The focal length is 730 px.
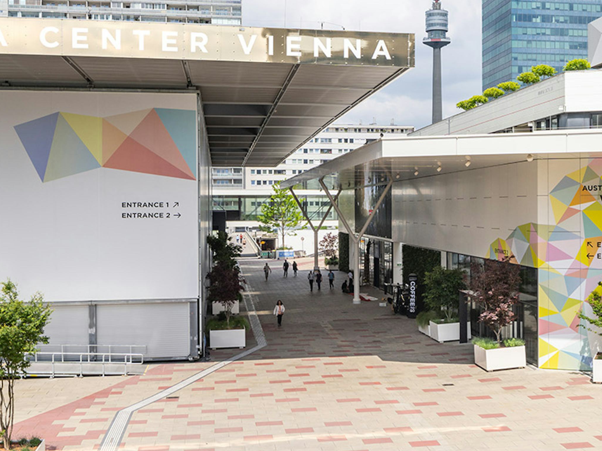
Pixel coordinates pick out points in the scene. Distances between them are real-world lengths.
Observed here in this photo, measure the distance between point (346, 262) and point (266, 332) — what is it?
84.5ft

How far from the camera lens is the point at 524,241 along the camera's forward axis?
2158cm

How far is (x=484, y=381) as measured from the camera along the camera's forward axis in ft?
67.1

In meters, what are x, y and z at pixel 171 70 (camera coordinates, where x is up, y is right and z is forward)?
(4.31, -3.58, 20.32)

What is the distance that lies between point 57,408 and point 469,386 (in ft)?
34.4

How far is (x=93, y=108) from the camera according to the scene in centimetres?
2219

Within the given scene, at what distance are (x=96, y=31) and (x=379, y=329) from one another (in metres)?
17.2

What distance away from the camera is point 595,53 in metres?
43.0

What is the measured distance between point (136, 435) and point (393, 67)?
426 inches

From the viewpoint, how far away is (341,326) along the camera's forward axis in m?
31.1

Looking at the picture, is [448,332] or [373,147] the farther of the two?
[448,332]

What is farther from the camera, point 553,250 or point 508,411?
point 553,250

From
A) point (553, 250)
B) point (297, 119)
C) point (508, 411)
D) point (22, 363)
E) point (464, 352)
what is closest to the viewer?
point (22, 363)

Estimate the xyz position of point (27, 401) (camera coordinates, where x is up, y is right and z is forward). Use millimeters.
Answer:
(-4382, -6861, 19506)

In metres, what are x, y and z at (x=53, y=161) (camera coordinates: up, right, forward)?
(1.94, -7.35, 22.29)

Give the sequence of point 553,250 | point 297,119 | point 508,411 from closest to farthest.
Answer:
point 508,411 < point 553,250 < point 297,119

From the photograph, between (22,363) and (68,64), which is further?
(68,64)

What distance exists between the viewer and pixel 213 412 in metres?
17.8

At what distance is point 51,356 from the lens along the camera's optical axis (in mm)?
22805

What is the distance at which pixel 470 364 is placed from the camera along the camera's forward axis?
22785 millimetres

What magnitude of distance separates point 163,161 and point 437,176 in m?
12.7

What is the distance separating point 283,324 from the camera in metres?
31.5

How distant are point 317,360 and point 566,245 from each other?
853 centimetres
